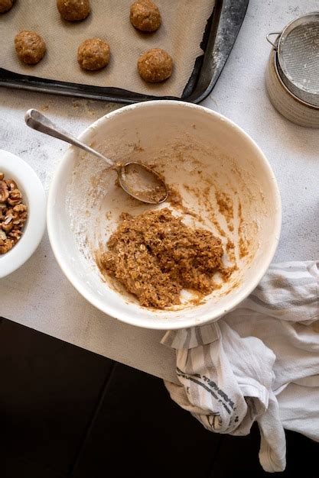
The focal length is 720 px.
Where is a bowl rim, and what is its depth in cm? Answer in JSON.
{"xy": [164, 322], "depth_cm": 72.8}
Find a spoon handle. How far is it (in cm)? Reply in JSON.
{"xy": [57, 132], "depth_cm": 72.8}
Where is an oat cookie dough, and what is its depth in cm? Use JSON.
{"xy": [162, 258], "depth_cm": 79.2}
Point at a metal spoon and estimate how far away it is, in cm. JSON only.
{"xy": [125, 172], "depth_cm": 81.7}
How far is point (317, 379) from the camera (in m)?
0.820
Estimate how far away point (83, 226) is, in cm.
79.7
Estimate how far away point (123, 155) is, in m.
0.813
